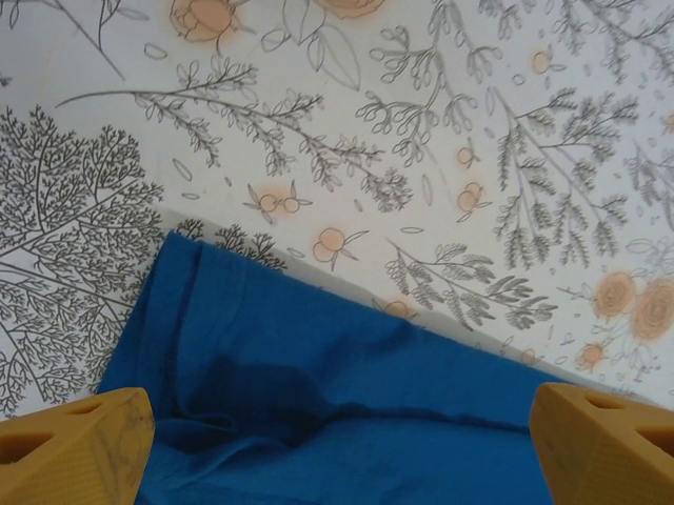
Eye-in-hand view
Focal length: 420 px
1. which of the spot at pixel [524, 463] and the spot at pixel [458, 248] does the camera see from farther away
the spot at pixel [524, 463]
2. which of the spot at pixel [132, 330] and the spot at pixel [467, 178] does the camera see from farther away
the spot at pixel [467, 178]
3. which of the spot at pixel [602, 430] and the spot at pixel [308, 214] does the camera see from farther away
the spot at pixel [308, 214]
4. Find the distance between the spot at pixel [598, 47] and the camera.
19.2 centimeters
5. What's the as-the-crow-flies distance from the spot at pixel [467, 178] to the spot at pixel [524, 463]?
16.3 centimeters
